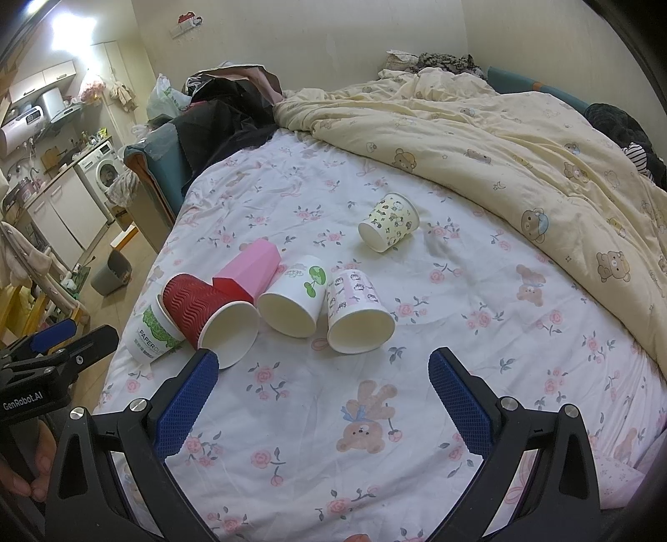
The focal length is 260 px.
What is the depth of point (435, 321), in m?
0.278
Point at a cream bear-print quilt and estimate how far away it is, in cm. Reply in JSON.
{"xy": [522, 155], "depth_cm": 37.9}
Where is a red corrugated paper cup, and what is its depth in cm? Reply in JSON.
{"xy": [221, 322], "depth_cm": 25.9}
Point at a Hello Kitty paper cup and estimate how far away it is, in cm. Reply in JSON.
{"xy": [359, 322], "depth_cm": 24.1}
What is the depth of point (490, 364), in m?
0.222
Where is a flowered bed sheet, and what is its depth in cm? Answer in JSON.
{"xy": [269, 463], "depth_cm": 19.9}
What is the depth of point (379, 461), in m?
0.185
